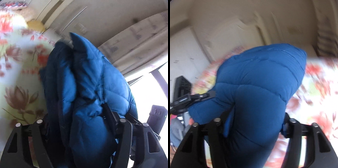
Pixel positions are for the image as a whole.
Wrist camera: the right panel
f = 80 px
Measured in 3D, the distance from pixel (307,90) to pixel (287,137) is 20.3 centimetres.
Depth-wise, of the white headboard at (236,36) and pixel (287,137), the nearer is pixel (287,137).
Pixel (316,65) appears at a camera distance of 26.9 centimetres.
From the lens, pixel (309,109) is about 17.0 centimetres away.
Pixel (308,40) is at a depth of 70.2 centimetres.
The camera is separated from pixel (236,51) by 105.5 centimetres.
